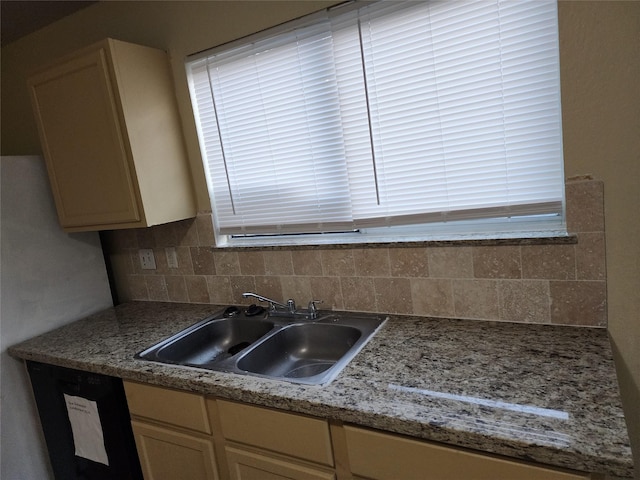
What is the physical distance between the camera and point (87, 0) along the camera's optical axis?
6.80 feet

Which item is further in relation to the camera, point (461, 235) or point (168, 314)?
point (168, 314)

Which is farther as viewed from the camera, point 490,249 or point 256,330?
point 256,330

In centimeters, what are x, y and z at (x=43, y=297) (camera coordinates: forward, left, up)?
(202, 137, -29)

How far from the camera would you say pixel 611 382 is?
1.00m

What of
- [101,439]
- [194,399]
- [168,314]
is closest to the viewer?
[194,399]

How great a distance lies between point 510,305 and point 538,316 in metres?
0.09

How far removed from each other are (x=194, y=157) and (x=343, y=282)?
3.12ft

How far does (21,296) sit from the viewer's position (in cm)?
193

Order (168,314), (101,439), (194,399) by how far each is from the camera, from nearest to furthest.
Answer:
(194,399) → (101,439) → (168,314)

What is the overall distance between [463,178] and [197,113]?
1256 mm

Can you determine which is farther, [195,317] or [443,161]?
[195,317]

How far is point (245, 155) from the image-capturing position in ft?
6.08

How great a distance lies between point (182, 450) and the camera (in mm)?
1439

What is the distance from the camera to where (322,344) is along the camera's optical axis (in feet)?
5.48

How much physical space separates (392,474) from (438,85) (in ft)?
3.97

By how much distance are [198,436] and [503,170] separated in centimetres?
137

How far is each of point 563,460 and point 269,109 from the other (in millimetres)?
1544

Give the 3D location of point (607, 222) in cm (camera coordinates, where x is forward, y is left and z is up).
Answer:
(122, -86, 5)

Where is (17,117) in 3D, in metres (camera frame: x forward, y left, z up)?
(2.52, 1.87, 0.76)

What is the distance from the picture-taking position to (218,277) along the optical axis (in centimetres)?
203

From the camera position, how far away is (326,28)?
5.13 ft

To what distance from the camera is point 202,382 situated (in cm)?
128
